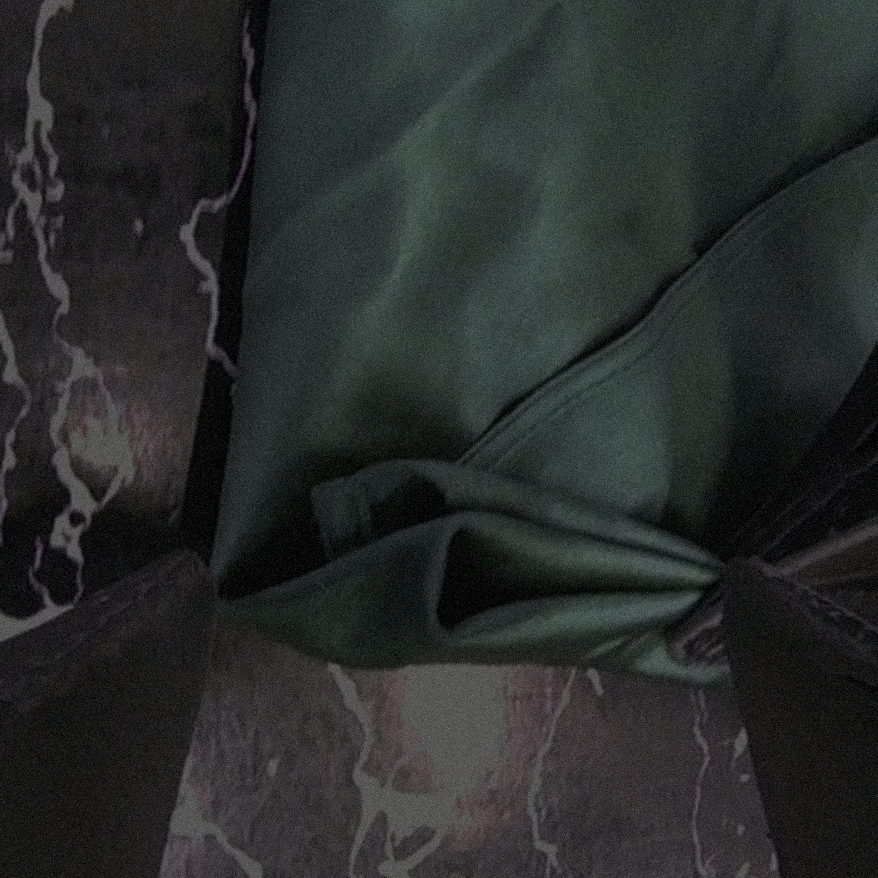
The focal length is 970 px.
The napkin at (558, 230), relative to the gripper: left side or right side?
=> right
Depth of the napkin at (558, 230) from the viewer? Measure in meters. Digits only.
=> 0.216
